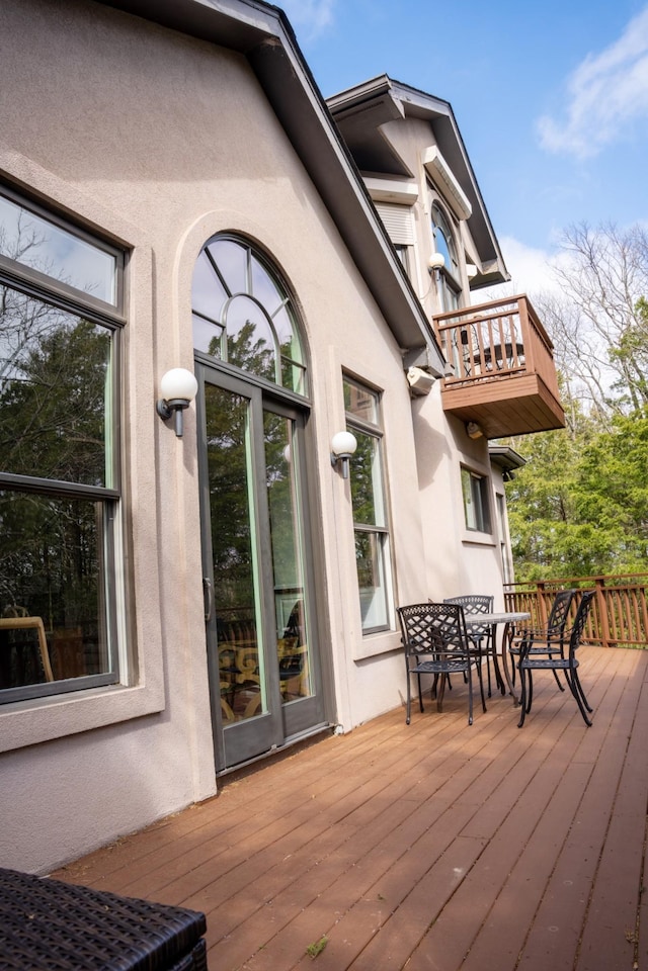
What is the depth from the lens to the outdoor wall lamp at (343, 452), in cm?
591.0
